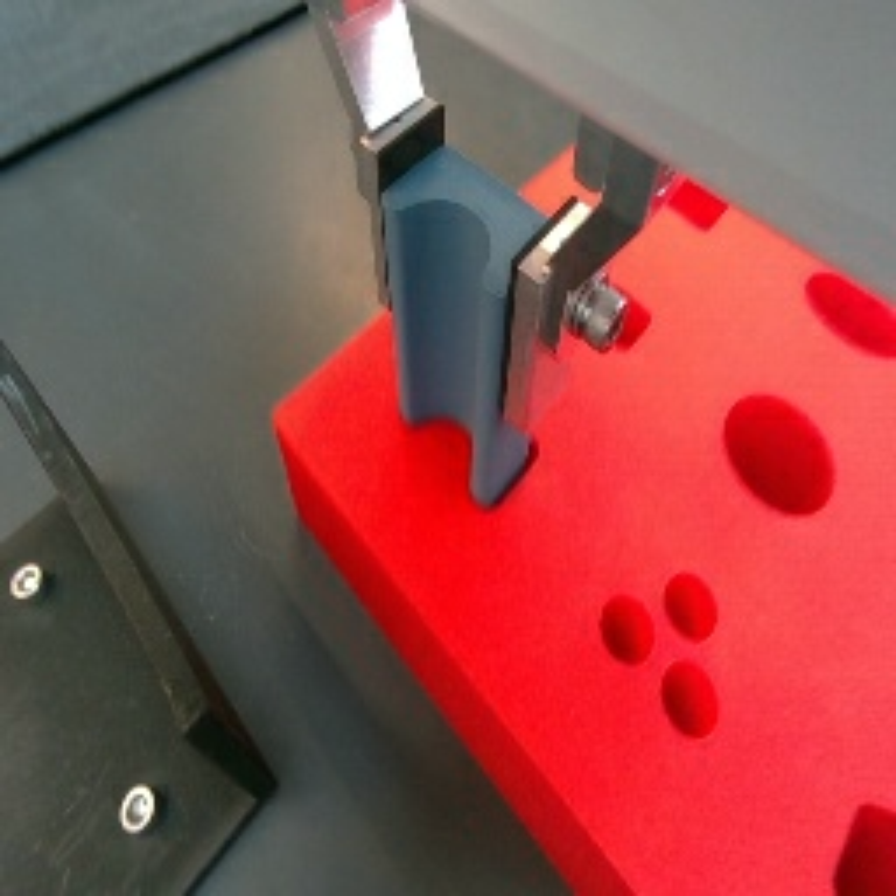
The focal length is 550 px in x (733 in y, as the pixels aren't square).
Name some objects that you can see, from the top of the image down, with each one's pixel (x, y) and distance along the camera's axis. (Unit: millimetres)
red block with holes: [670, 642]; 146 mm
black metal bracket: [124, 764]; 166 mm

